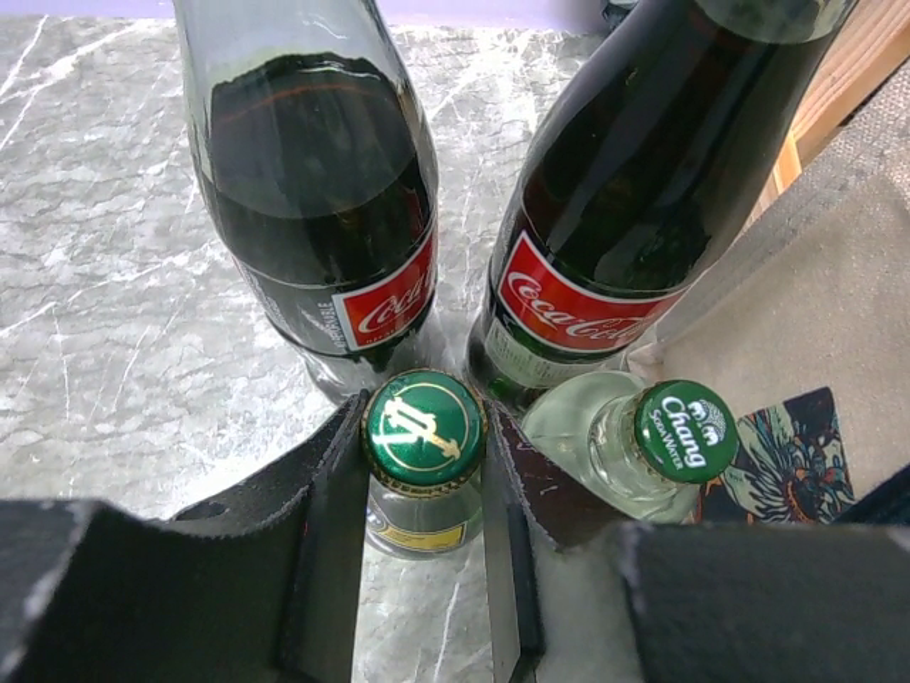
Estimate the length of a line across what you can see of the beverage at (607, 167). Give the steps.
Physical size ~ 5.6 cm
Edge pixels: (538, 132), (736, 232)
Size in pixels = sqrt((736 - 538)**2 + (232 - 132)**2) = 222 px
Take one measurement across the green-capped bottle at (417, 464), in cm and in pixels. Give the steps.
Physical size ~ 1.9 cm
Edge pixels: (371, 464), (478, 464)
Size in pixels = 478 - 371 = 107 px
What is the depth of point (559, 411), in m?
0.192
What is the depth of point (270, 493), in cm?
8.4
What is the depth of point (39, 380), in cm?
30.0
